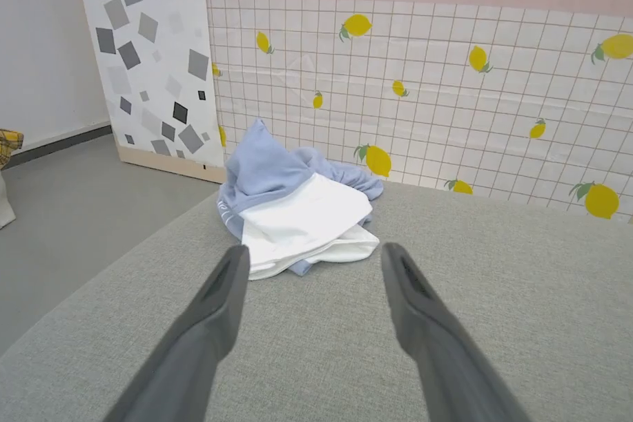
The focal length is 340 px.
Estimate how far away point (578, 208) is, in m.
0.856
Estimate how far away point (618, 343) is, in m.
0.252
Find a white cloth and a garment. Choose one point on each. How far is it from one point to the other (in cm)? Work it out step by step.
White cloth: pixel (302, 226), depth ≈ 31.5 cm
Garment: pixel (293, 195), depth ≈ 32.5 cm
Gap in the image plane ≈ 3.1 cm
Depth gap = 32.5 − 31.5 = 1.0 cm
Straight-line distance = √(gap in the image plane² + depth gap²) = √(3.1² + 1.0²) = 3.3 cm
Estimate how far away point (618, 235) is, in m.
0.393
